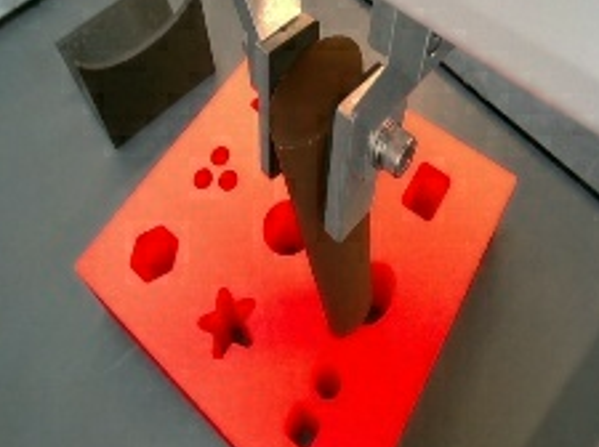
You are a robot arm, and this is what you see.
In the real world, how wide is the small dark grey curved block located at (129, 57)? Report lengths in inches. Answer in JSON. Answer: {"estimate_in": 4.6}
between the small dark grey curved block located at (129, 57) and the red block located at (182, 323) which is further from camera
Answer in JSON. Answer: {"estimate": "small dark grey curved block"}
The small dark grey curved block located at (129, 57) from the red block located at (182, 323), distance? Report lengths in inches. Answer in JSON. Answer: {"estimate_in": 8.1}
